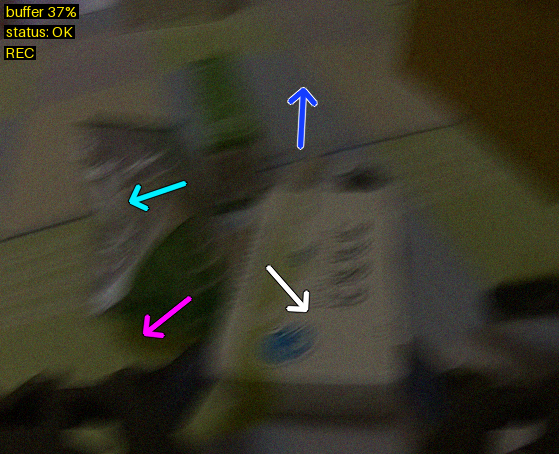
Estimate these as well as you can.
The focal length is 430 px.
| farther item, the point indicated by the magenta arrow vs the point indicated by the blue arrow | The point indicated by the blue arrow |
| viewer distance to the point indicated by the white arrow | 0.151 meters |
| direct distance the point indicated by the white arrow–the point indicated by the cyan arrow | 0.130 meters |
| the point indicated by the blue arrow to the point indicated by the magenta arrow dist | 0.262 meters |
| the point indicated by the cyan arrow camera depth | 0.231 meters |
